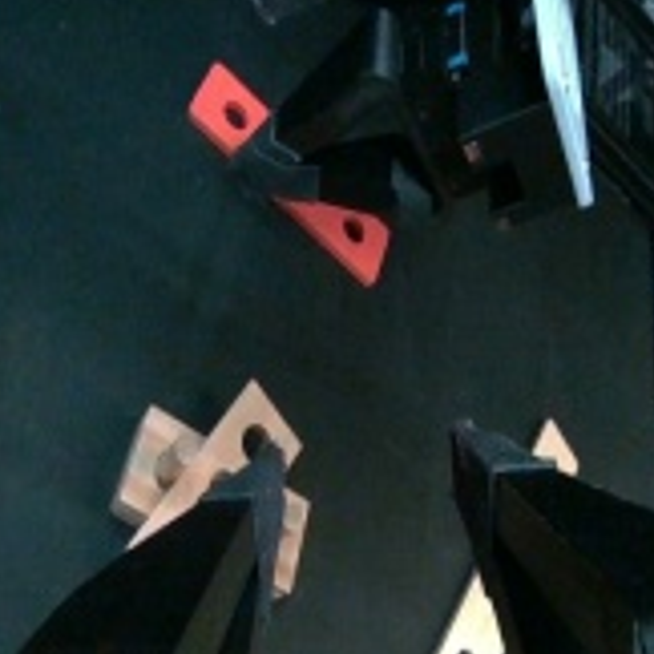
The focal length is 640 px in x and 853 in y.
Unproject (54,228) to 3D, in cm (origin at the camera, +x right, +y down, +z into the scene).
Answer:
(-10.3, -2.8, 24.5)

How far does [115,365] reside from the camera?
0.24m

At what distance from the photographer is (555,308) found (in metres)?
0.38

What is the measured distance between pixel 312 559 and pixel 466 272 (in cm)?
15.7

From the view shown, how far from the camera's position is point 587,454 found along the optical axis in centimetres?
36.2

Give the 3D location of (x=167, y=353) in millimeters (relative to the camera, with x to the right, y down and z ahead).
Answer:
(-63, 8, 253)

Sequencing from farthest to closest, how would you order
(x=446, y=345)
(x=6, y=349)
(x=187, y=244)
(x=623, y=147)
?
(x=623, y=147)
(x=446, y=345)
(x=187, y=244)
(x=6, y=349)

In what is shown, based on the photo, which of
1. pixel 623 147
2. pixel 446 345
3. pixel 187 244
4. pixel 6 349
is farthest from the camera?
pixel 623 147

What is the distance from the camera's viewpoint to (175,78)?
0.960 ft

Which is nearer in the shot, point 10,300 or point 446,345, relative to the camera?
point 10,300

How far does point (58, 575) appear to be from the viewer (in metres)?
0.21

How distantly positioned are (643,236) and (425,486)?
0.27 metres

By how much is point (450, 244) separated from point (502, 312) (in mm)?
43

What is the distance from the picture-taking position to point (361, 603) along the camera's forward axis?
0.26 metres

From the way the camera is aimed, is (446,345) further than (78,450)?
Yes

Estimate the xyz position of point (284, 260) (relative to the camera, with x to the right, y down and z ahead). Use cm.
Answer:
(-1.9, -2.3, 29.3)

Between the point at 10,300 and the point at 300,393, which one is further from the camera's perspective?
the point at 300,393

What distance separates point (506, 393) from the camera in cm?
34.1

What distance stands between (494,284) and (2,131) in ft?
0.82

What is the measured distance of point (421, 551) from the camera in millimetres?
285

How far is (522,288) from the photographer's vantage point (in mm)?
373

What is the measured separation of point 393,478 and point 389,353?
4.7 centimetres

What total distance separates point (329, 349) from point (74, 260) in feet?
0.36
